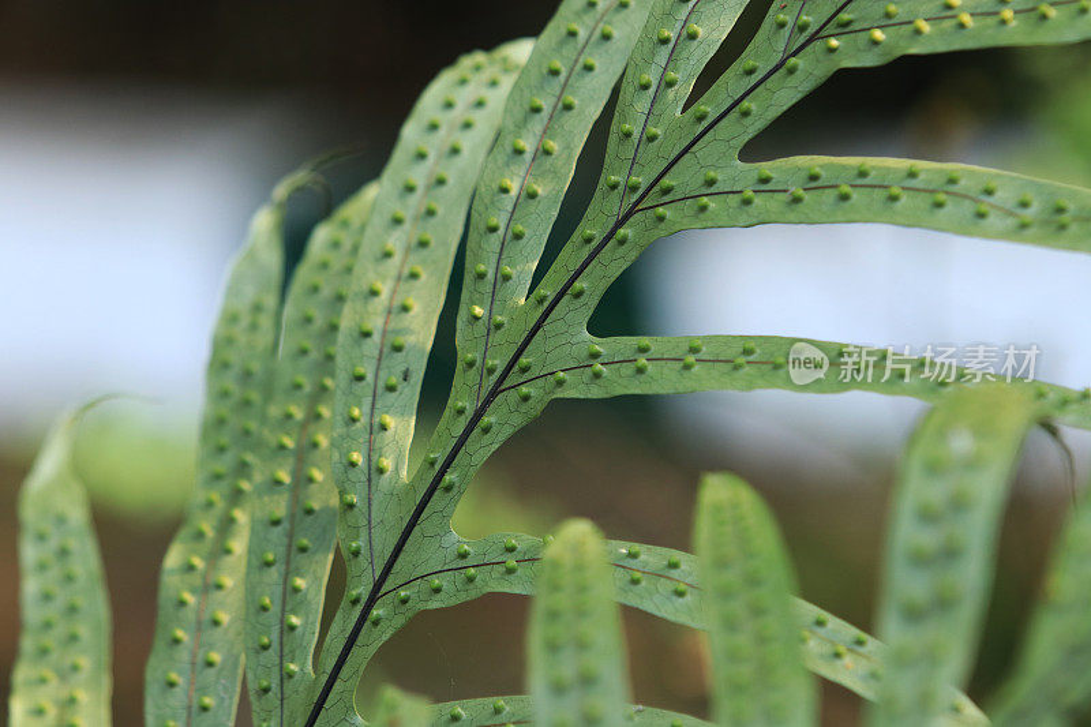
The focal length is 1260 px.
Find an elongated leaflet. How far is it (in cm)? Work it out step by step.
Pixel: (749, 611)
Edges: (724, 475), (771, 723)
Size in the image = √((771 − 724)² + (723 − 475)²) = 252 px
Physical size ≈ 5.9 cm
Distance from the camera = focal length × physical size / size in the image = 1260 × 5.9 / 252 = 29.5 cm
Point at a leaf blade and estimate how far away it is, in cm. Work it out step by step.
Pixel: (944, 547)
Edges: (903, 722), (982, 389)
Size in the image = √((982 − 903)² + (722 − 389)²) = 342 px
Physical size ≈ 7.6 cm
Distance from the camera = focal length × physical size / size in the image = 1260 × 7.6 / 342 = 28.0 cm
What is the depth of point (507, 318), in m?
0.423
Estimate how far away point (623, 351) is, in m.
0.413
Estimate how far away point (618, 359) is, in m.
0.412
